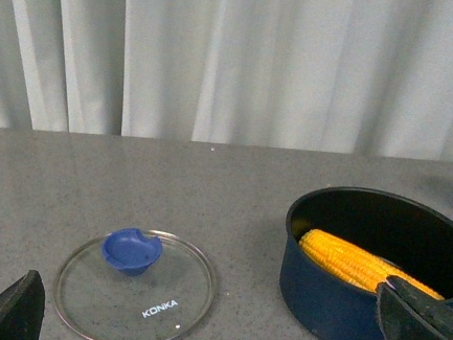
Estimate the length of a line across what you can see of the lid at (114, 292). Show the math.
True size ≈ 16.7 cm
Edges: (54, 300), (214, 280)
Apparent size = sqrt((214 - 54)^2 + (300 - 280)^2) = 161 px
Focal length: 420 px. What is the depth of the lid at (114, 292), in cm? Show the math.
Depth = focal length * true size / apparent size = 420 * 16.7 / 161 = 43.6 cm
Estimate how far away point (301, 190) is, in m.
0.615
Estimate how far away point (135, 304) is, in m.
0.421
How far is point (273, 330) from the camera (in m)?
0.396
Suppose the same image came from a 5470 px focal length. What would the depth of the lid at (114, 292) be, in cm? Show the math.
Depth = focal length * true size / apparent size = 5470 * 16.7 / 161 = 567.4 cm
